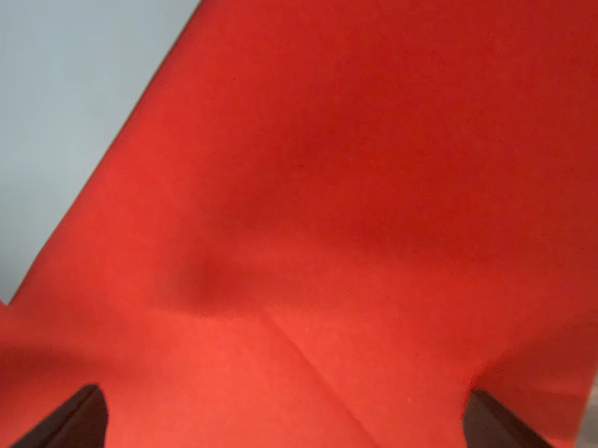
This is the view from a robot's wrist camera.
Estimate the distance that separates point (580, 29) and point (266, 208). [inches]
2.7 inches.
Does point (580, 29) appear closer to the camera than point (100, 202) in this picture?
Yes.
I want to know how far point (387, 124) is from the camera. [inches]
3.1 inches.
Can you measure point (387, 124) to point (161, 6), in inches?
2.2 inches.
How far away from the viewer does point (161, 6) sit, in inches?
3.0 inches.
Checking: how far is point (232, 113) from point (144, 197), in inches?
1.3 inches.
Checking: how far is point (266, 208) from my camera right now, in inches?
3.5 inches.
